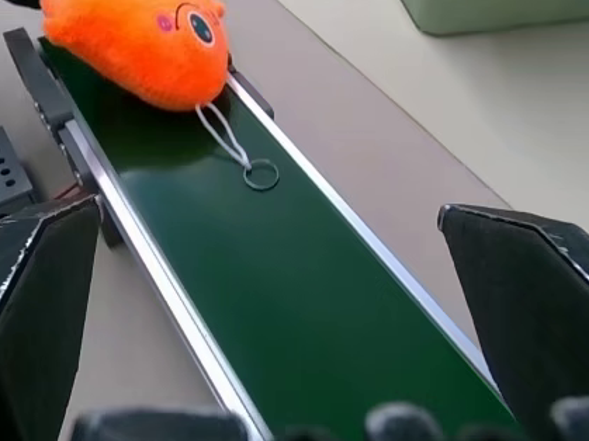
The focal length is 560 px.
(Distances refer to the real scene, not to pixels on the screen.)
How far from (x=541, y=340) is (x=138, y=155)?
8.79 inches

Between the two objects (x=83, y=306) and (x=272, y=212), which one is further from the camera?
(x=272, y=212)

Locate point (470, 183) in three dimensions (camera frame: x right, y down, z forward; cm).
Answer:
(10.9, -2.4, 36.1)

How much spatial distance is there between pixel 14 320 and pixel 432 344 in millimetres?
187

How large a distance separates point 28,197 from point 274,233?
5.77 inches

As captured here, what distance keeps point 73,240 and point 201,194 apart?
177mm

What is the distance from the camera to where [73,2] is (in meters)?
0.245

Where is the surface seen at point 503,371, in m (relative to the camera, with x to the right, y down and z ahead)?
(0.032, 0.023, 0.093)

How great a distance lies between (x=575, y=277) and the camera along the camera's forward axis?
73 millimetres

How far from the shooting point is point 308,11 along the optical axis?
1.494 ft

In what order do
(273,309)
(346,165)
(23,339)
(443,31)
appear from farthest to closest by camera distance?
1. (443,31)
2. (346,165)
3. (273,309)
4. (23,339)

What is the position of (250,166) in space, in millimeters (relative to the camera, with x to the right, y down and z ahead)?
(-22, -27, 272)

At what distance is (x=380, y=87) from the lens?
406 mm

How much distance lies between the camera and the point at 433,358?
0.221 meters

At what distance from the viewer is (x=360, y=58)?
16.71 inches

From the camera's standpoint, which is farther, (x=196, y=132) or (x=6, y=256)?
(x=196, y=132)

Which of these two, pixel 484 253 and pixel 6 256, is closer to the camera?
pixel 6 256

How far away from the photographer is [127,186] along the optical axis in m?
0.256

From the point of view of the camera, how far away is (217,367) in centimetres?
20.9

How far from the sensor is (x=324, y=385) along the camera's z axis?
0.687 ft

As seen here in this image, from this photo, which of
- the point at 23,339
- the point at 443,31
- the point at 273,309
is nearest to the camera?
the point at 23,339

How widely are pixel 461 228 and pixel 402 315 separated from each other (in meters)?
0.136

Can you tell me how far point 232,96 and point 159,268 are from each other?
4.52 inches
